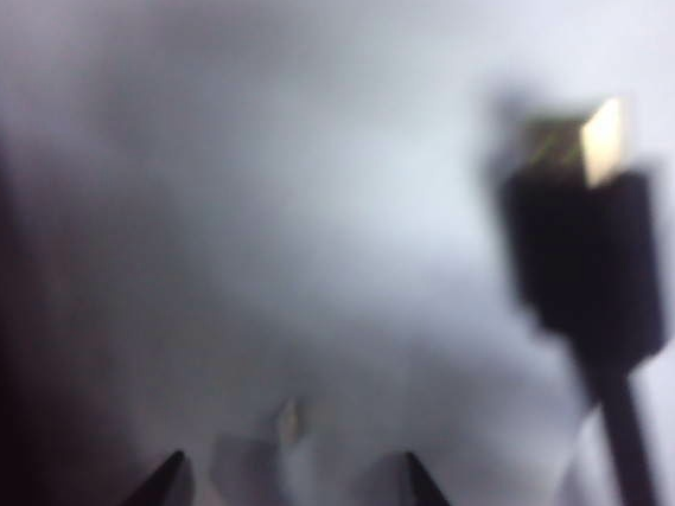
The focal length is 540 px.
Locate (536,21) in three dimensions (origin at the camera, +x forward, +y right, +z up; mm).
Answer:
(90, 34, 39)

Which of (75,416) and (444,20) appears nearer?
(444,20)

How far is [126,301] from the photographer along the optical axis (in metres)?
0.11

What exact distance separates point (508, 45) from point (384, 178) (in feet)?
0.10

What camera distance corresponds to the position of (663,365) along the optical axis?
0.319 ft

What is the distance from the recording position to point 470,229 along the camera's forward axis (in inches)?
3.82

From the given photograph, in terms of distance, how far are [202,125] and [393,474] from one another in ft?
0.25

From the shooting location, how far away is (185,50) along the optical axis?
0.324 feet

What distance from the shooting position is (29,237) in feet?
0.36

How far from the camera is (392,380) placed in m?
0.10

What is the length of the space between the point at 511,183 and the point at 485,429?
0.05 metres

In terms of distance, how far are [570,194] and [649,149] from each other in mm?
22

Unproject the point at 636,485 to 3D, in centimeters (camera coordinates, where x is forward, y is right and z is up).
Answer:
(10.1, 5.6, -4.3)

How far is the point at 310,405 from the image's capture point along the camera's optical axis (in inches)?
4.18

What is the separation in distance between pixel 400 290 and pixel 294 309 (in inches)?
0.81

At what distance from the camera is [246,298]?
0.10 metres

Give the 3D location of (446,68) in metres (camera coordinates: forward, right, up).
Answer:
(0.093, 0.019, 0.032)

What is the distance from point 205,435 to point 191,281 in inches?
1.25

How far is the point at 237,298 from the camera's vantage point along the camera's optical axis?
0.10 m
